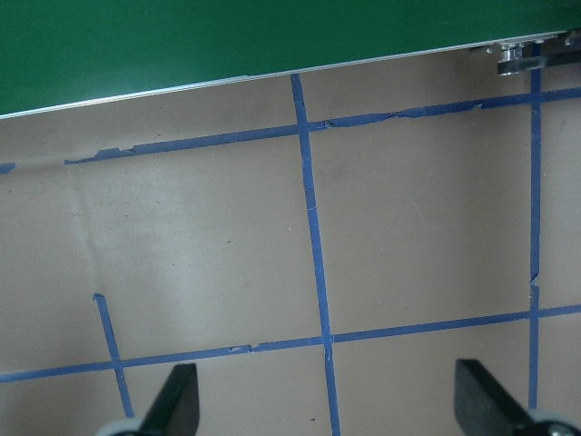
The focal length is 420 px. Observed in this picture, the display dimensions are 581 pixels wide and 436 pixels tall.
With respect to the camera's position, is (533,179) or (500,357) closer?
(533,179)

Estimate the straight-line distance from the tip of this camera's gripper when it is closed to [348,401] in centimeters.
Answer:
38.6

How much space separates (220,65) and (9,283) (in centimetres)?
34.8

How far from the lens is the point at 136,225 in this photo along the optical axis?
0.453 metres

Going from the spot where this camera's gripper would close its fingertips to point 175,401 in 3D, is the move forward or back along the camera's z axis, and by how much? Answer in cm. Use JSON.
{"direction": "back", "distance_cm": 4.1}

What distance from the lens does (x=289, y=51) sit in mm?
346

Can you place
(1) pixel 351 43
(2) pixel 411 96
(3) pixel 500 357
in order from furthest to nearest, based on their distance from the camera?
1. (3) pixel 500 357
2. (2) pixel 411 96
3. (1) pixel 351 43

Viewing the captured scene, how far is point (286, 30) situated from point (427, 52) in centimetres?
11.8

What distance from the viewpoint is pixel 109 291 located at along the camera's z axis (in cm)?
47.0

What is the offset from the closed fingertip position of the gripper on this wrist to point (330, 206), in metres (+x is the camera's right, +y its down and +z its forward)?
(0.027, -0.069, 0.291)

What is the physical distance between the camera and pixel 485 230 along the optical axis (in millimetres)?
459

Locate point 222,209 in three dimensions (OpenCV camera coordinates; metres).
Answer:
(-0.078, -0.006, 0.451)

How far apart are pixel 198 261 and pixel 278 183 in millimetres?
124

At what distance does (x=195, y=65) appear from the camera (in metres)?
0.348

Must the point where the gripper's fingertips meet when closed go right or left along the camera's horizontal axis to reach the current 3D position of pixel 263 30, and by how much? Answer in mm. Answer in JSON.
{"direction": "left", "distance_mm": 37}

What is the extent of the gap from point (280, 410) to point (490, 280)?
0.290m

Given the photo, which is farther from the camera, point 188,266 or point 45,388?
point 45,388

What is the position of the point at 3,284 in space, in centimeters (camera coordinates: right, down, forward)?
(-32.8, 7.8, 46.7)

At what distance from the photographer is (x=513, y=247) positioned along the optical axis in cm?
46.3

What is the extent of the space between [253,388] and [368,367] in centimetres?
13.8

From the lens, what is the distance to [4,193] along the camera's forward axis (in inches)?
17.47

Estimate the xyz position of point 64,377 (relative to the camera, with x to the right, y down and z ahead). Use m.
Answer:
(-0.274, 0.192, 0.494)

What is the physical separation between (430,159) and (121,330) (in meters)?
0.393

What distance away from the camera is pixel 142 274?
0.466m

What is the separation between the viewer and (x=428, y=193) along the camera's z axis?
449mm

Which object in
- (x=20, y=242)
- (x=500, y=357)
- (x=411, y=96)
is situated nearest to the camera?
(x=411, y=96)

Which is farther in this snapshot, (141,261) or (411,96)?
(141,261)
